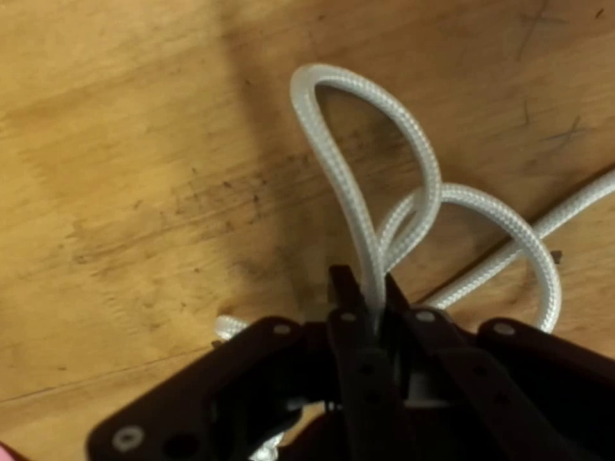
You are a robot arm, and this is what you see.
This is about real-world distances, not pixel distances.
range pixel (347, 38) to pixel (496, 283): 10.8 cm.
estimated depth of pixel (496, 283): 18.8 cm.
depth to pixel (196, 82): 15.3 cm.
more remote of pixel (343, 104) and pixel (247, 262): Pixel (247, 262).
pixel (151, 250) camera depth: 18.2 cm.
